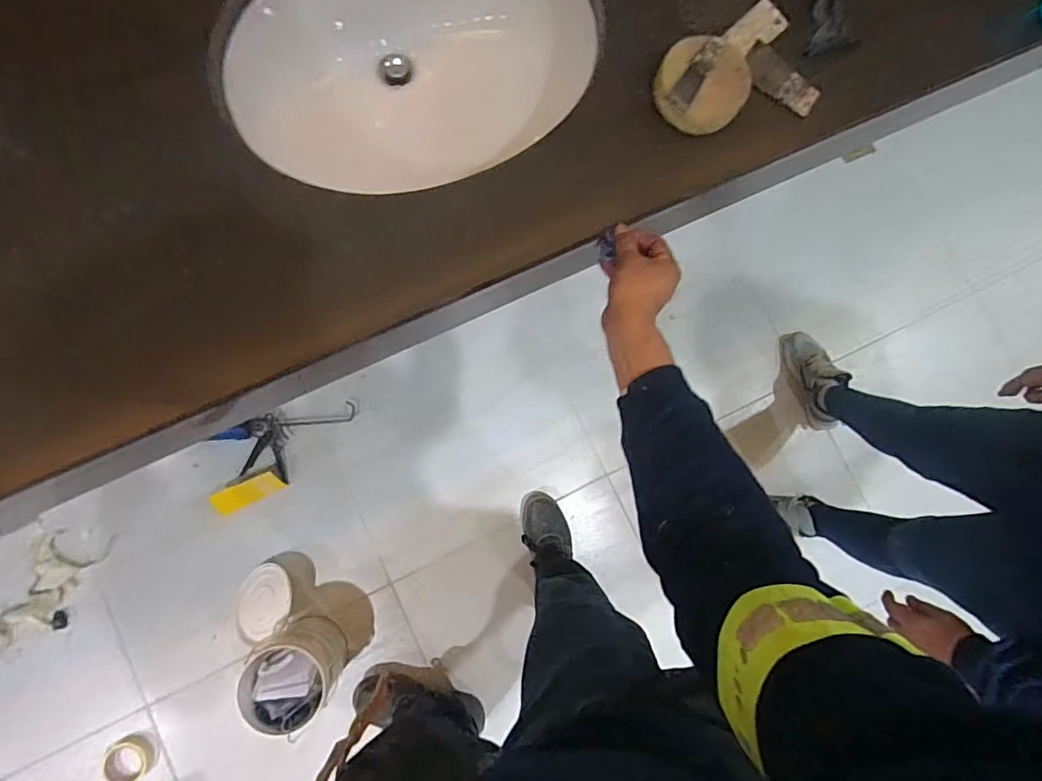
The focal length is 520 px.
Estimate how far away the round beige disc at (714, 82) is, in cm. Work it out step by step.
Edge pixels: (702, 34), (702, 136)
Physical size ~ 11.4 cm
Apparent size = 136 - 34 = 102 px
Depth = focal length * physical size / apparent size = 520 * 11.4 / 102 = 58.1 cm
